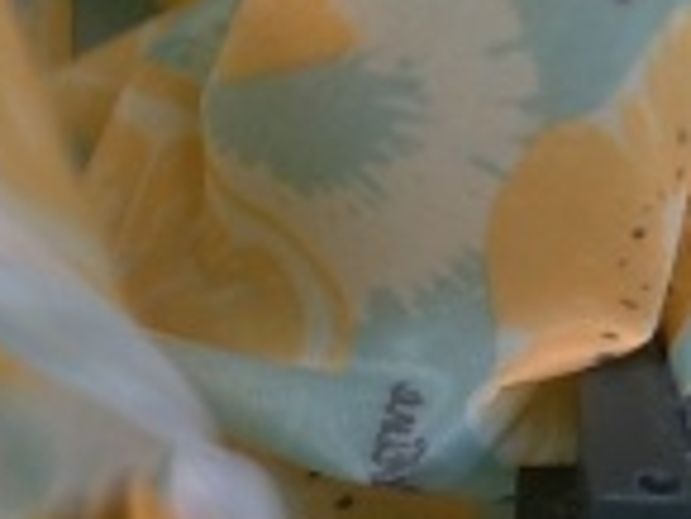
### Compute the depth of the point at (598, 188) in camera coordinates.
The camera is 0.089 meters from the point at (598, 188).

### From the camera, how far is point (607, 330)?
Roughly 0.097 meters from the viewpoint.

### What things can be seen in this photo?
Patterned crumpled material, a whitish blurry strip, and a dark grey object

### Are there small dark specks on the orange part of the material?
Yes

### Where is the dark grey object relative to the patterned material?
Next to it, at the lower right

